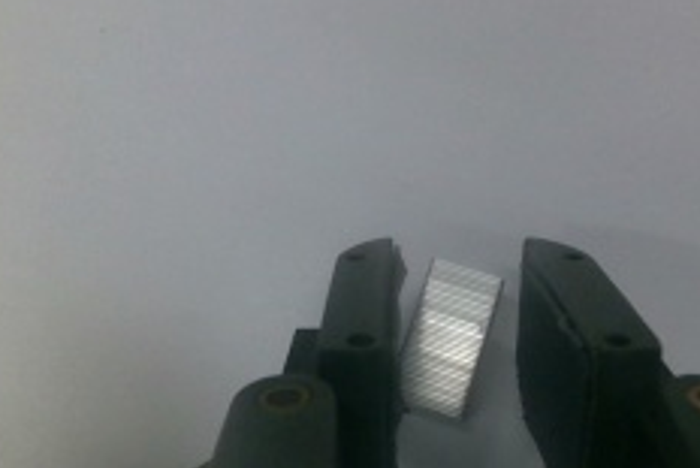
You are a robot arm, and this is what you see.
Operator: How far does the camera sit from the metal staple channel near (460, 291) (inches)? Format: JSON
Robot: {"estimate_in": 4.3}
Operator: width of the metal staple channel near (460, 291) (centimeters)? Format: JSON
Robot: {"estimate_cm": 1.2}
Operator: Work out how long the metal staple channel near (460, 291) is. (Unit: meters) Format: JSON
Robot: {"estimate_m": 0.023}
